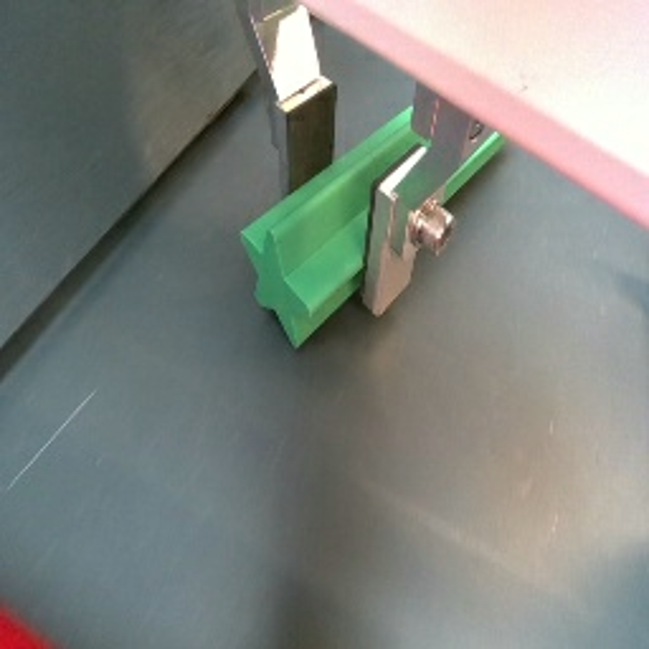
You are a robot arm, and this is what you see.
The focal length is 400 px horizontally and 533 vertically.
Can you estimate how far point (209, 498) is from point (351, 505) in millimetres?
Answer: 41
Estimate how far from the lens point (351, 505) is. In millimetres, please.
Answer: 116
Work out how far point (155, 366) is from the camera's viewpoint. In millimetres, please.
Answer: 135
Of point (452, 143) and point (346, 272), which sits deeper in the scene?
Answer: point (346, 272)
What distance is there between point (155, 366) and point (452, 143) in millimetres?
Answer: 106
